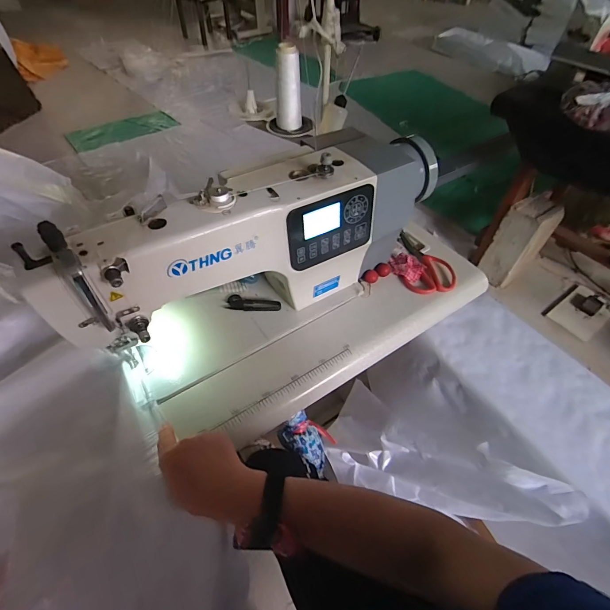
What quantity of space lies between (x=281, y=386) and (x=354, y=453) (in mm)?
534

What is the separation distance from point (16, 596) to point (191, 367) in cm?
30.8

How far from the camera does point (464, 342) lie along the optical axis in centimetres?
86.1

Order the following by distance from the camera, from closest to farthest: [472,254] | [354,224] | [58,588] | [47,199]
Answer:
[58,588] < [354,224] < [47,199] < [472,254]

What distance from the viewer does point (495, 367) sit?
82.7 centimetres

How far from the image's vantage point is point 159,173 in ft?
4.594

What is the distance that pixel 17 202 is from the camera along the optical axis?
1353mm

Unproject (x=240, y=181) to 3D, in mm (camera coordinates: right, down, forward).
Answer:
(-90, -172, 489)

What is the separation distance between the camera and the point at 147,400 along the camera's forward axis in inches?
20.16

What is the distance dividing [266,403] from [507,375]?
0.602 metres

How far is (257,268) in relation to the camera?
0.504 meters

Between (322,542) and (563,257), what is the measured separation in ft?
6.510

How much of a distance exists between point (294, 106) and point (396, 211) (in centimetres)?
41.6

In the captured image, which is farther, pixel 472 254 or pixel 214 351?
pixel 472 254

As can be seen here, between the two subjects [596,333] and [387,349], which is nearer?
[387,349]

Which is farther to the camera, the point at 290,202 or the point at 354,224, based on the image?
the point at 354,224

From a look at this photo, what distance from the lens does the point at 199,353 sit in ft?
1.900

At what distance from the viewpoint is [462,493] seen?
2.557ft

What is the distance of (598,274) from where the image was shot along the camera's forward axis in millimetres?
1701

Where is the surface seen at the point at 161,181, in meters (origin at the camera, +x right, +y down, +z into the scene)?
(-0.572, -0.494, 1.396)

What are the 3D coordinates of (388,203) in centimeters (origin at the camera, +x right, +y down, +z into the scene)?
(15.1, -18.3, 62.8)

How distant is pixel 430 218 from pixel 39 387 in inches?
81.24

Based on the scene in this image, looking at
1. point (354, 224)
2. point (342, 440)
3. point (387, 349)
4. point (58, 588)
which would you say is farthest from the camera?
point (342, 440)
